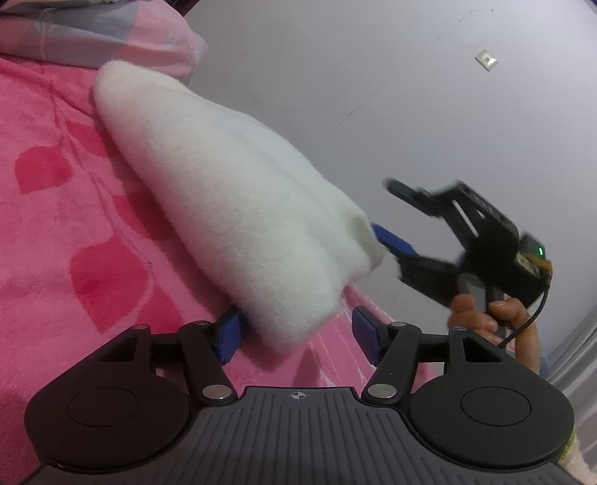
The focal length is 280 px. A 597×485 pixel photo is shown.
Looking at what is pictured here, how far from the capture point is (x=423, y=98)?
0.918 metres

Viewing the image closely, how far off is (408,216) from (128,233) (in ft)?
3.416

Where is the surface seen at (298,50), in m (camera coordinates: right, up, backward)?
(-0.001, 0.856, -1.010)

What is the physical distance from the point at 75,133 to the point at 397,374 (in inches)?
9.50

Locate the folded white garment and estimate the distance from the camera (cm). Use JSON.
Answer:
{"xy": [231, 198], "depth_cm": 14.5}

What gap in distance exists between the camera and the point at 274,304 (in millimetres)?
135

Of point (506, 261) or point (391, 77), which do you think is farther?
point (391, 77)

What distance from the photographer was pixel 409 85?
92.1cm

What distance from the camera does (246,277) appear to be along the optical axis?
138 mm

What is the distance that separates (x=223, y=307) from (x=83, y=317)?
0.082 meters

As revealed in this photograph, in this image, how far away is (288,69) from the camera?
40.88 inches

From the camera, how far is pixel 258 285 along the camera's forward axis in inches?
5.38

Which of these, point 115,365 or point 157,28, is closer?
point 115,365

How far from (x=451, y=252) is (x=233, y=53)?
133.4 cm

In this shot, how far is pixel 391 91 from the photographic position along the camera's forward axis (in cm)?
94.8

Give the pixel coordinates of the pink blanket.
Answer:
[56,231]

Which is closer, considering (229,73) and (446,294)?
(446,294)

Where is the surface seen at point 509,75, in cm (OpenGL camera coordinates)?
(90.4, 73.0, -77.1)

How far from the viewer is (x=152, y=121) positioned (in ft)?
0.516
